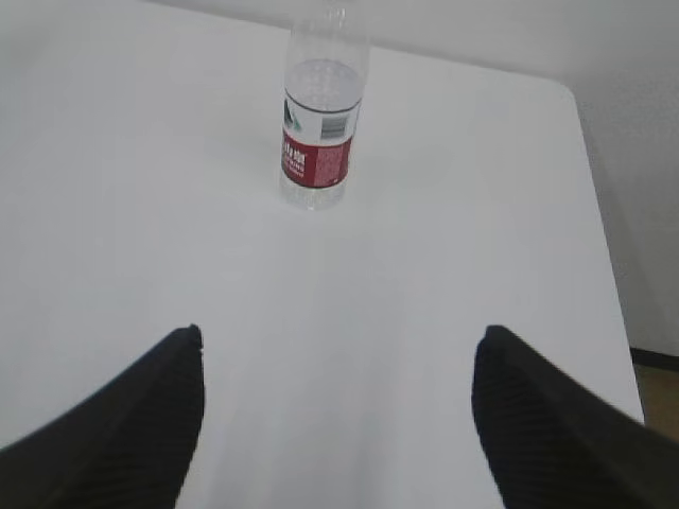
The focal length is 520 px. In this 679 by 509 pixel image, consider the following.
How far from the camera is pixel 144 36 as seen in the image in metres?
0.594

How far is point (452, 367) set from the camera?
403mm

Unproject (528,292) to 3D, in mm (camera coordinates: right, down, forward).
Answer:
(164, 50, 458)

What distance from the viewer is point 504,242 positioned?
48.8cm

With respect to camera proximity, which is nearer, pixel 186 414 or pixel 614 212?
pixel 186 414

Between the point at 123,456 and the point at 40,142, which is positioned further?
the point at 40,142

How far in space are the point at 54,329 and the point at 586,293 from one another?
43.4 cm

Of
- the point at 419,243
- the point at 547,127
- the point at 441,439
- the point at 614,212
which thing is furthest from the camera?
the point at 614,212

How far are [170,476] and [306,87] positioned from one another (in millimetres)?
320

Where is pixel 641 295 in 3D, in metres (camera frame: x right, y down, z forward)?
(0.534, 0.107, 0.935)

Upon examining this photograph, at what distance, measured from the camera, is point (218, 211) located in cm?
46.5

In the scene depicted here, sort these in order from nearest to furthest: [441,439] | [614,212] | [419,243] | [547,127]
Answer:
[441,439]
[419,243]
[547,127]
[614,212]

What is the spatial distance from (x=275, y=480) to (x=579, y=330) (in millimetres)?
276

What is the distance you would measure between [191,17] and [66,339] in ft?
1.372

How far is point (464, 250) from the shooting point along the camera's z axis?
475mm

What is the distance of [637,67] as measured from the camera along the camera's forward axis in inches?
24.59

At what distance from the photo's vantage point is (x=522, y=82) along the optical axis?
64.3cm

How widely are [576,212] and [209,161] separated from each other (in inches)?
14.39

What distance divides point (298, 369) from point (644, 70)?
1.792 ft

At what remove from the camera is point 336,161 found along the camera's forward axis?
0.428 metres

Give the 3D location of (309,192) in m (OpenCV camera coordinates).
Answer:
(-0.028, -0.037, 0.454)

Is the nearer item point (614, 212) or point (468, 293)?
point (468, 293)

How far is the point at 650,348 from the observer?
3.486ft
